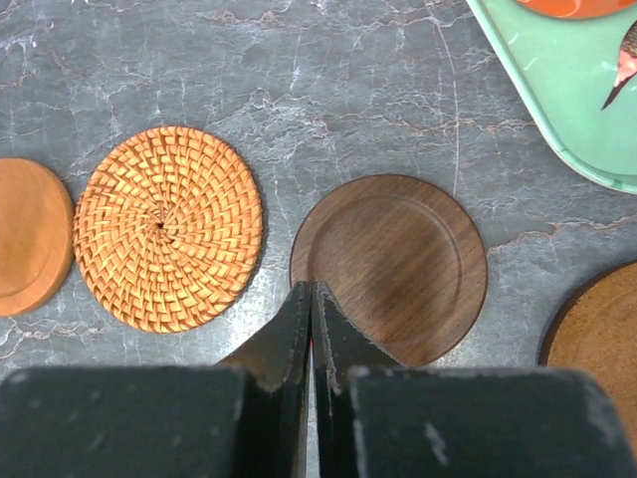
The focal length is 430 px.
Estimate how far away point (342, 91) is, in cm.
21.4
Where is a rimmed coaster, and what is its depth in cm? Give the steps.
Position in the image: (5, 224)
Edges: (5, 158), (5, 315)
Apparent size = 315 - 158 = 157 px
Real size ≈ 8.9 cm
Depth = focal length · real size / apparent size = 430 · 8.9 / 157 = 24.4 cm
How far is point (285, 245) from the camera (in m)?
0.214
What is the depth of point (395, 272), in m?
0.196
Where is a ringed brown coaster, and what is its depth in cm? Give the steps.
Position in the image: (169, 206)
Edges: (122, 321), (214, 138)
Apparent size = √((214 - 122)² + (321 - 138)²) = 205 px
Real size ≈ 10.6 cm
Depth = focal length · real size / apparent size = 430 · 10.6 / 205 = 22.2 cm
